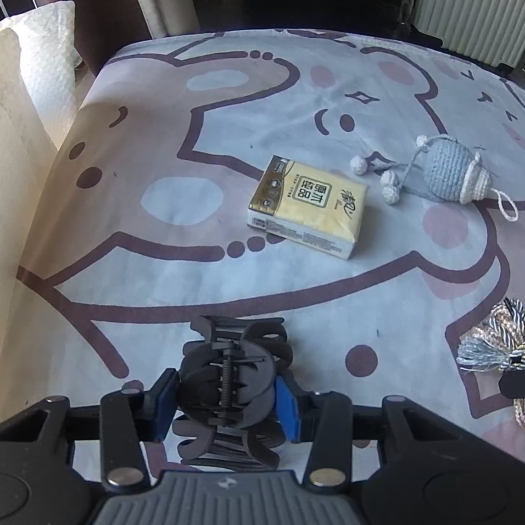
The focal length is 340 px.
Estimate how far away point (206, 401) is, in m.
0.145
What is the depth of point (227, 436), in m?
0.147
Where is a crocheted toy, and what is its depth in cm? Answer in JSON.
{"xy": [452, 176], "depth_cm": 20.7}
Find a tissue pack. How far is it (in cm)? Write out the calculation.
Pixel: (307, 206)
Edge pixels: (256, 187), (361, 224)
Size in pixels = √((361 − 256)² + (224 − 187)²) = 111 px
Actual size ≈ 7.3 cm
Distance = focal length × actual size / size in pixels = 340 × 7.3 / 111 = 22.4 cm
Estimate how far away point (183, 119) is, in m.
0.289
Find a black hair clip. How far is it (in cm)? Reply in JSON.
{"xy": [229, 387], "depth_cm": 14.5}
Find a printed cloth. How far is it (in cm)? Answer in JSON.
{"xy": [181, 183], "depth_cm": 25.9}
